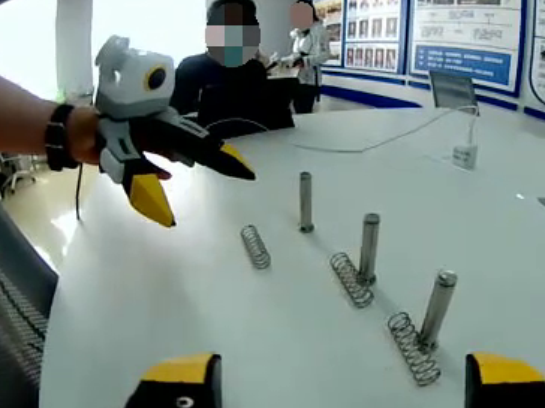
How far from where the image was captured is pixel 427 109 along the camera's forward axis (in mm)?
1008

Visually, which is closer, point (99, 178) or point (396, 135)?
point (99, 178)

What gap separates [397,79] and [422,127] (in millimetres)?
2422

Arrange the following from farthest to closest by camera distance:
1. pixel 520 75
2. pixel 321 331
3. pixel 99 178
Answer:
pixel 520 75, pixel 99 178, pixel 321 331

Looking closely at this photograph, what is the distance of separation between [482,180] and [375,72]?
3.077m

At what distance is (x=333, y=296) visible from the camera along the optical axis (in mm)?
222

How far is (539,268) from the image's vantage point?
0.211 meters

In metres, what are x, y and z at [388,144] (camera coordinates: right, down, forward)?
(0.226, -0.120, 0.586)

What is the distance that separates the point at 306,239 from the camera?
295 millimetres

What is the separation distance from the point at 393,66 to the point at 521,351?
125.24 inches

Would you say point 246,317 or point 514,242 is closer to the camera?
point 246,317

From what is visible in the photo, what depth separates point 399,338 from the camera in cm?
17.2

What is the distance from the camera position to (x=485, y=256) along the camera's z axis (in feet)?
0.790

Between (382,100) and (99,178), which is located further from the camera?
(382,100)

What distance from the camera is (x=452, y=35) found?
1.989 m

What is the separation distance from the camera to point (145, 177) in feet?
0.771

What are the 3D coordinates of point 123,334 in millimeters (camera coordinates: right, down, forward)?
(-113, 91, 198)

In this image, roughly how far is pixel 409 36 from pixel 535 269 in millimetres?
2940

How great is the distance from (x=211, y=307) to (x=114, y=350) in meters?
0.082

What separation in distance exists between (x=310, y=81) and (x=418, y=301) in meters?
2.525

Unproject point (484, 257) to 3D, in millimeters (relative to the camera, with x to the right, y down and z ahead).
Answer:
(192, 50, 239)

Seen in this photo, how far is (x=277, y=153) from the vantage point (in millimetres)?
552

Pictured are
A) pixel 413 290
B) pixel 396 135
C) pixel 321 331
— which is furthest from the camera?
pixel 396 135
